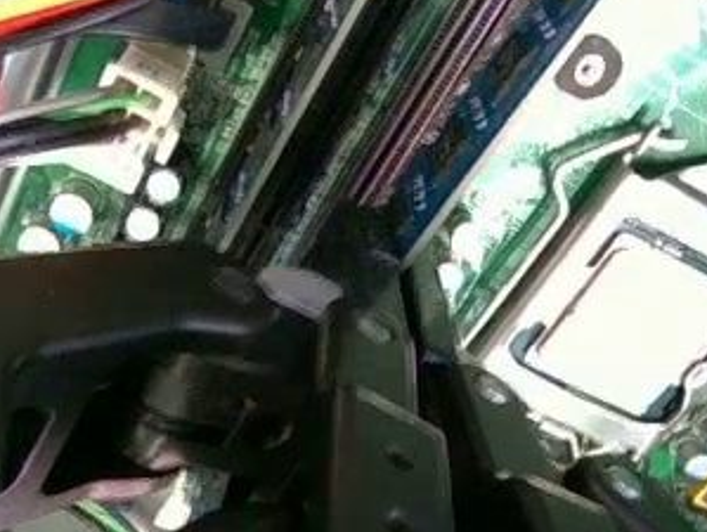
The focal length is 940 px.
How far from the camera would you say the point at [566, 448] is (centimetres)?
Approx. 20.4 centimetres.
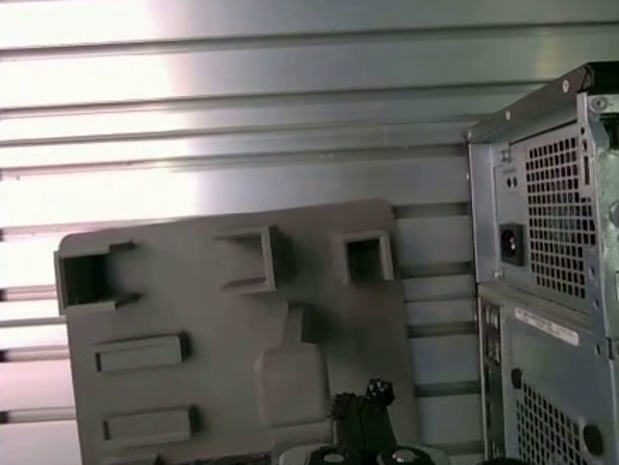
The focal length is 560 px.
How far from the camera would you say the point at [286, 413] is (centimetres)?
Approx. 22.9 centimetres.
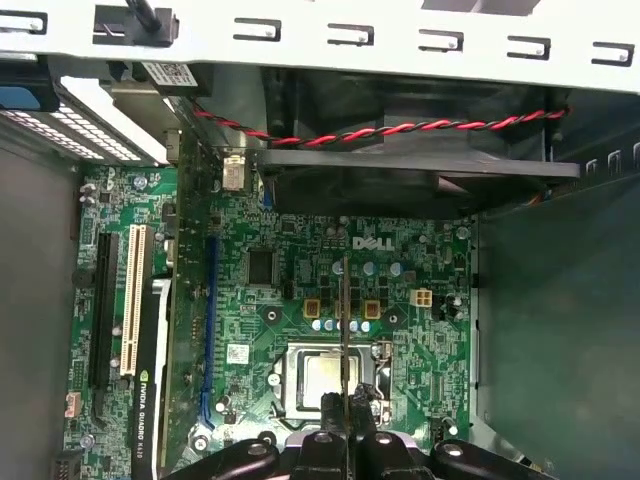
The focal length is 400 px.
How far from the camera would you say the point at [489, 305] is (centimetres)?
Approx. 24.5 centimetres.
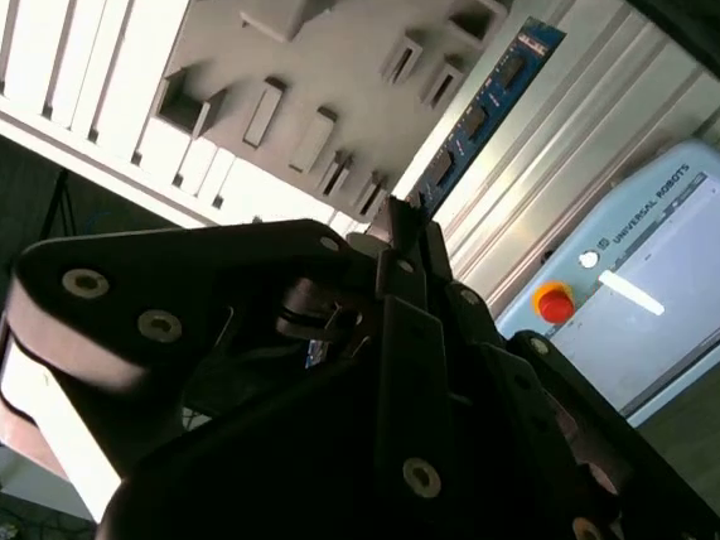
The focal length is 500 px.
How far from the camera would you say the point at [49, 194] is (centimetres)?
Approx. 138.3 centimetres.
